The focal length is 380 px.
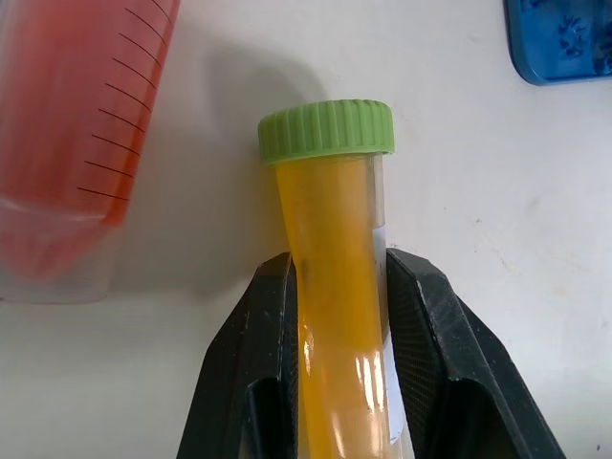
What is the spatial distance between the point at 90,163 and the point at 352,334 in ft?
0.229

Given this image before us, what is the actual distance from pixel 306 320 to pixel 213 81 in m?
0.067

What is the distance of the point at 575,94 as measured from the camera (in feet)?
0.505

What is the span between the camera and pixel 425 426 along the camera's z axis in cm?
6.6

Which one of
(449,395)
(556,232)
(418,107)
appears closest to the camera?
(449,395)

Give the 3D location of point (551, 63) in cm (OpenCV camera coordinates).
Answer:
(9.3, -6.4, 14.2)

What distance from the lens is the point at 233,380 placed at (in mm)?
61

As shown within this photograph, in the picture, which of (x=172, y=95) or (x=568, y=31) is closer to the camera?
(x=172, y=95)

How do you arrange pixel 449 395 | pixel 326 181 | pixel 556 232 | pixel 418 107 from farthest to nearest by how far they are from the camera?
1. pixel 556 232
2. pixel 418 107
3. pixel 326 181
4. pixel 449 395

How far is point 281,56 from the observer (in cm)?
10.2

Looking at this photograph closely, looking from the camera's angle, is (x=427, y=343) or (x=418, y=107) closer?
(x=427, y=343)

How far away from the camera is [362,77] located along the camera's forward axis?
0.110 m

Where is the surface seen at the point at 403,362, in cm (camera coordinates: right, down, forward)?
(2.1, 2.8, 8.1)

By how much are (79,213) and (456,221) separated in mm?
110

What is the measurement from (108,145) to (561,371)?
18.4cm

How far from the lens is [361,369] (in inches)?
3.71

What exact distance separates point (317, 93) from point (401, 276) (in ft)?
0.186

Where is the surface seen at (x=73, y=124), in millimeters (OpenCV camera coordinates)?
(-46, -21, 73)

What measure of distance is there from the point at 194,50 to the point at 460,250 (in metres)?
0.102

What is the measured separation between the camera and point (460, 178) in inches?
5.02

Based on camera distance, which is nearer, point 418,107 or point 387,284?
point 387,284

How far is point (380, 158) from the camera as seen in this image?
0.095 m

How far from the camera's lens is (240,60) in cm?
10.0
